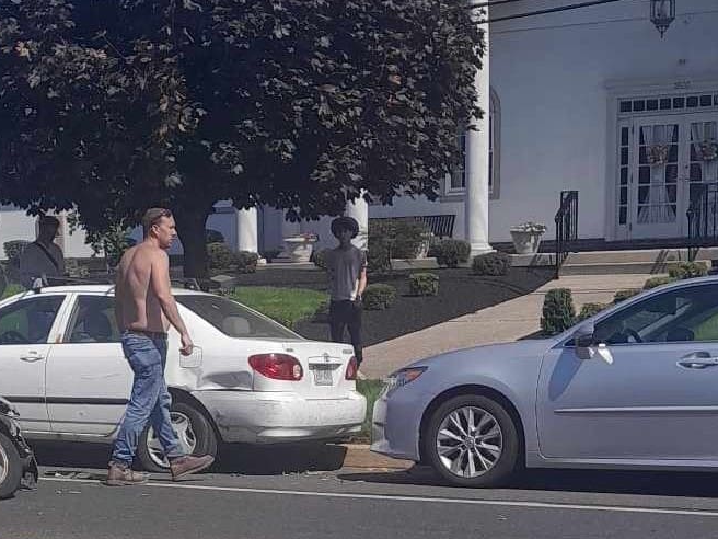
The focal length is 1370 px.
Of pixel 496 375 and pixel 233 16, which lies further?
pixel 233 16

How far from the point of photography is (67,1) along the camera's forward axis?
1201 cm

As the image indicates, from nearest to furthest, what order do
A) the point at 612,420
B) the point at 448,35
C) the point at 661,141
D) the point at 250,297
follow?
1. the point at 612,420
2. the point at 448,35
3. the point at 250,297
4. the point at 661,141

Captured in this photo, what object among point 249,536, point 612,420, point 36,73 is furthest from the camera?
point 36,73

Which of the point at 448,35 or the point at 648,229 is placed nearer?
the point at 448,35

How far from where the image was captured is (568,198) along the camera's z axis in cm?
2608

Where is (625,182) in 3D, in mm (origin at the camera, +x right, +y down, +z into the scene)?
(5197, -1696, 27330)

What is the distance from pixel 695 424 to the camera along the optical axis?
29.6 feet

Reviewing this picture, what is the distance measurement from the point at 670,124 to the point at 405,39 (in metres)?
14.8

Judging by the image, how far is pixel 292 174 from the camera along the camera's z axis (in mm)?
12841

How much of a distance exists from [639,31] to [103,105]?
17.2m

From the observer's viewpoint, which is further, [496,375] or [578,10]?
[578,10]

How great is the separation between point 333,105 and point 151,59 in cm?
169

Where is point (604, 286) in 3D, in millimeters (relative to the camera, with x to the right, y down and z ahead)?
(3983, 281, 22637)

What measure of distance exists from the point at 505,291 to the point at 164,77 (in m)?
12.0

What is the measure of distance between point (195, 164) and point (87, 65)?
171cm

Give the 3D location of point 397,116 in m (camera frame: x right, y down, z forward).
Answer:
(0.36, -1.43, 12.93)

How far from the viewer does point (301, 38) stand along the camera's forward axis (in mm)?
12138

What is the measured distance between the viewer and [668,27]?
85.8 feet

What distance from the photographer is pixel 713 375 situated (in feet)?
29.6

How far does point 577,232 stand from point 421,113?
1439 centimetres

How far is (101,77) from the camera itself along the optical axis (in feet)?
37.7

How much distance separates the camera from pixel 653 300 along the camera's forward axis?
9.44 m
